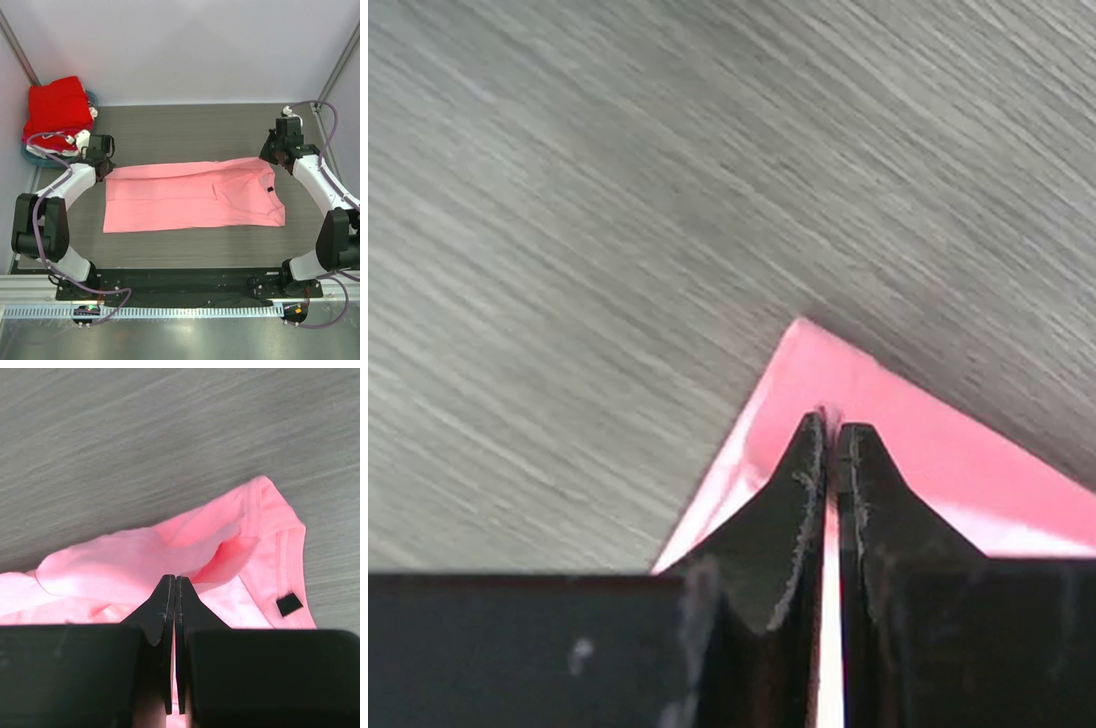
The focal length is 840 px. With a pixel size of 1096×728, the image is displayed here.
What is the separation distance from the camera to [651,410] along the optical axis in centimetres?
21.7

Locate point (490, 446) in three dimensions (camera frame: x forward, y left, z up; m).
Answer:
(0.218, 0.059, -0.020)

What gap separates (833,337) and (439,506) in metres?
0.11

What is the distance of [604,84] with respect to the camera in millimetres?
206

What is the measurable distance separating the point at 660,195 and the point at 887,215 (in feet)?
0.19

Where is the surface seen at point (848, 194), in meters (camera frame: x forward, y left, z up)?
(0.209, -0.030, 0.043)

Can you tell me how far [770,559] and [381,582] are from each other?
0.06 m

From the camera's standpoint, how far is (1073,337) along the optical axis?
214mm

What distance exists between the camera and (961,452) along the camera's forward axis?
218 millimetres

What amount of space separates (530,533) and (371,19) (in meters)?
0.13

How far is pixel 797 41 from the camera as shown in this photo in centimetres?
20.4

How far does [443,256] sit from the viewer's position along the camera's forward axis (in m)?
0.21

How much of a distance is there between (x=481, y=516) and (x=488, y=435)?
0.068 feet

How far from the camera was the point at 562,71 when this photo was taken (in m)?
0.20

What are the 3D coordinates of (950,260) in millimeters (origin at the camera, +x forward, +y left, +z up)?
(211, -57, 27)

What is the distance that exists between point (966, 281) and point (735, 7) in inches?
3.53

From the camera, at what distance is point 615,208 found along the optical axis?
0.21 metres

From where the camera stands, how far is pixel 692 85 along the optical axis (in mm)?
206
